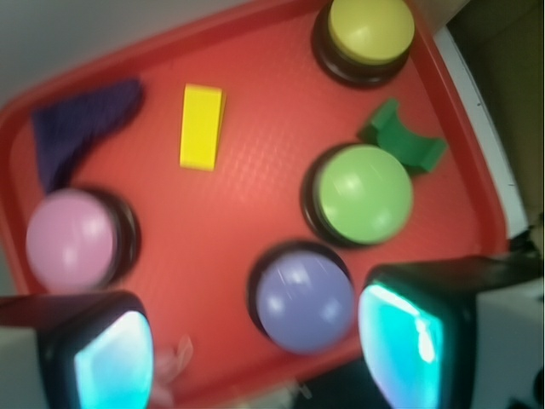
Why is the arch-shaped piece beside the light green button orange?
It's green, not orange.
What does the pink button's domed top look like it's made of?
Shiny plastic
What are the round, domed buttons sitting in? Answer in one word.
Tray
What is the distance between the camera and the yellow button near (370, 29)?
approx. 20.6 centimeters
